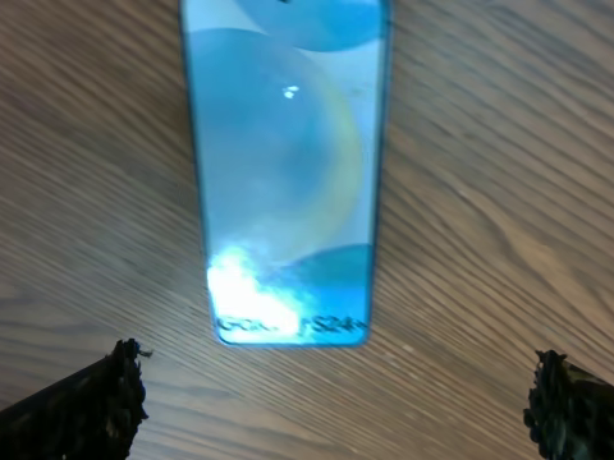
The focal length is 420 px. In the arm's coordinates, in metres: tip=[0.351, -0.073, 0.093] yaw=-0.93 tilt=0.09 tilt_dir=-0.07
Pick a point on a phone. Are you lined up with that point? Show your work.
Phone: pixel (285, 56)
Spot straight below the gripper: (328, 228)
Offset right in the picture ≈ -0.016 m
Offset up in the picture ≈ 0.069 m
Picture right, in the arm's axes = (cos(yaw), sin(yaw)) = (cos(-0.93), sin(-0.93)) = (0.598, -0.802)
Picture up, in the arm's axes = (-sin(yaw), cos(yaw)) = (0.802, 0.598)
Move = offset right * picture right + offset up * picture up = -0.016 * (0.598, -0.802) + 0.069 * (0.802, 0.598) = (0.046, 0.054) m
Goal = tip + move = (0.351, -0.073) + (0.046, 0.054) = (0.397, -0.019) m
Length of the move = sqrt(0.046^2 + 0.054^2) = 0.071 m
Lined up (within 0.02 m)? 0.071 >= 0.02, so no
